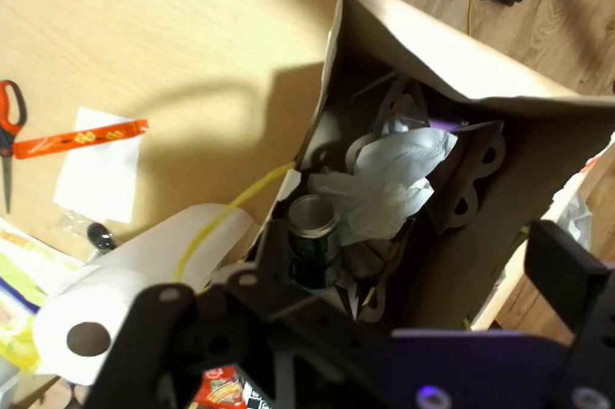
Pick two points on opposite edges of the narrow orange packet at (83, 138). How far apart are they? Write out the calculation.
True size ≈ 21.9 cm
Endpoints: (12, 152), (147, 126)
Apparent size = √((147 − 12)² + (152 − 126)²) = 137 px
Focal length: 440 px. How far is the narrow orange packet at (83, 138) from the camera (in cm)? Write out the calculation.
Depth = focal length × true size / apparent size = 440 × 21.9 / 137 = 70.3 cm
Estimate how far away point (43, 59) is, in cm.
65.6
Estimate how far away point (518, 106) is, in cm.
33.8
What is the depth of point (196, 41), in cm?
64.0
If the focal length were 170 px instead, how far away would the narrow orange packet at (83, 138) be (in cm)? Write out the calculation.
Depth = focal length × true size / apparent size = 170 × 21.9 / 137 = 27.2 cm
